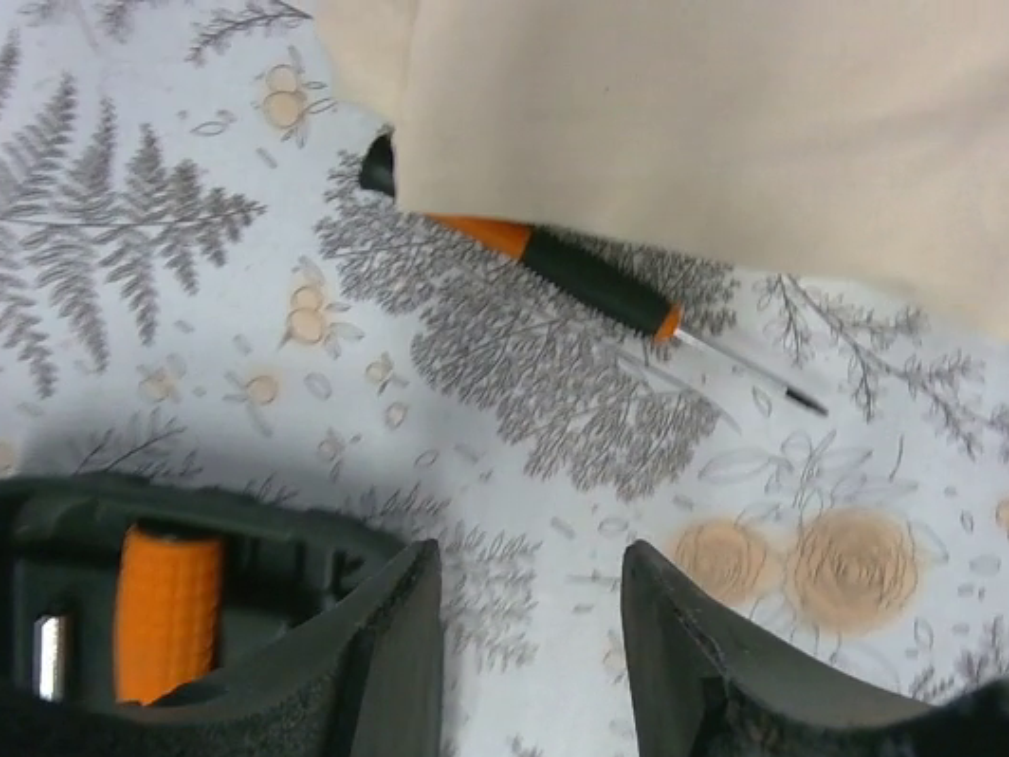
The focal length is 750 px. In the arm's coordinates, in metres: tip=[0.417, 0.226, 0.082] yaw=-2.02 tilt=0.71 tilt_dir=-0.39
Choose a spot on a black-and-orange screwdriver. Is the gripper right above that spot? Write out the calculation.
Black-and-orange screwdriver: at (569, 266)
Going straight down, the gripper lands at: (544, 484)
Offset right in the image ≈ 0.007 m
Offset up in the image ≈ 0.062 m
Image right, in the arm's axes = (cos(yaw), sin(yaw)) = (cos(-2.02), sin(-2.02)) = (-0.434, -0.901)
Image up, in the arm's axes = (-sin(yaw), cos(yaw)) = (0.901, -0.434)
Move = offset right × image right + offset up × image up = 0.007 × (-0.434, -0.901) + 0.062 × (0.901, -0.434) = (0.053, -0.033) m
Goal = tip + move = (0.417, 0.226) + (0.053, -0.033) = (0.470, 0.193) m
Length of the move = √(0.053² + (-0.033)²) = 0.062 m
Lined up (within 0.02 m)? 0.062 ≥ 0.02, so no
